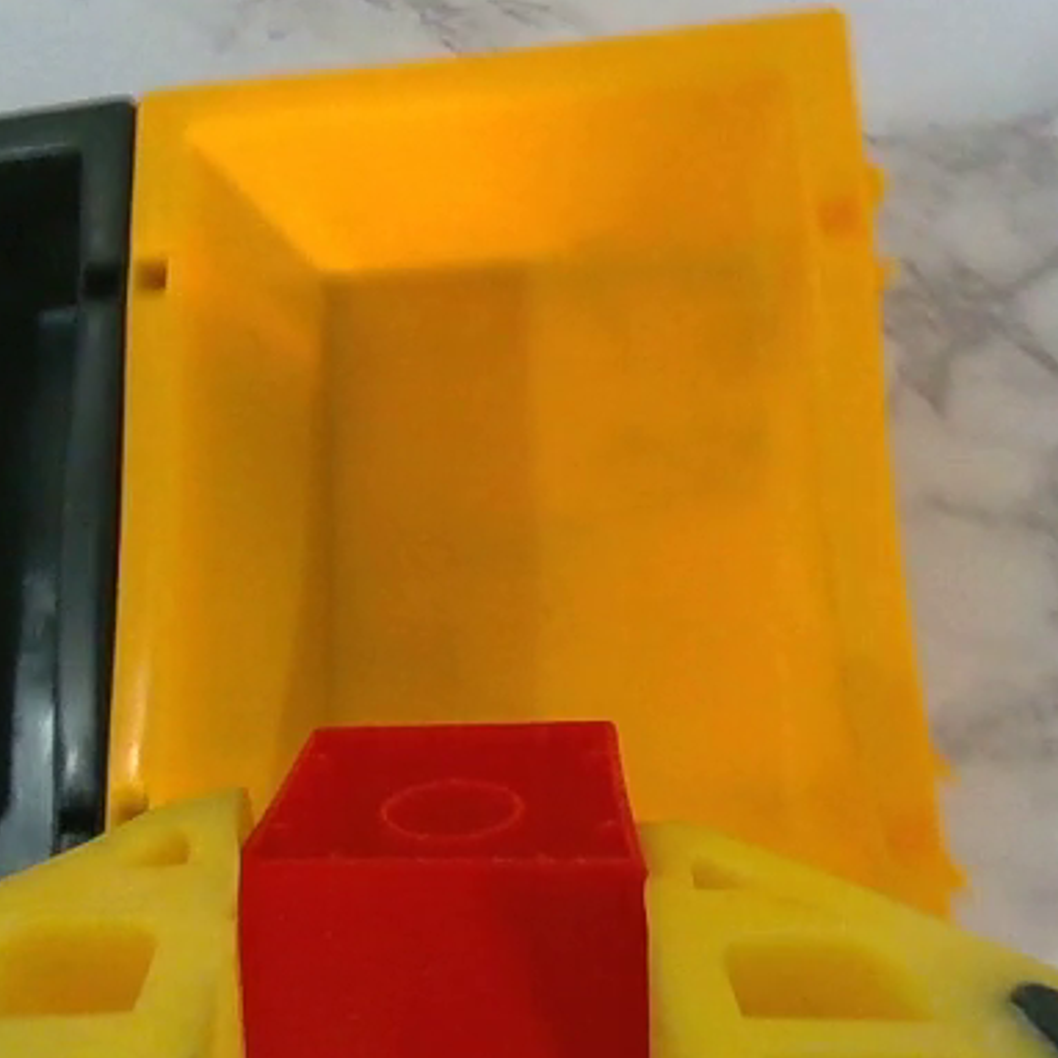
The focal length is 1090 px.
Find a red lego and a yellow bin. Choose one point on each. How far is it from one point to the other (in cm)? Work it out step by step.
Red lego: pixel (437, 874), depth ≈ 6.9 cm
Yellow bin: pixel (506, 390), depth ≈ 24.5 cm
Offset in the image plane ≈ 4.4 cm
Depth offset = 24.5 - 6.9 = 17.6 cm
Total distance = sqrt(offset in the image plane^2 + depth offset^2) = sqrt(4.4^2 + 17.6^2) = 18.1 cm
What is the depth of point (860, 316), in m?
0.161
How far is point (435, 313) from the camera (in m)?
0.252
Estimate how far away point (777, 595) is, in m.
0.225
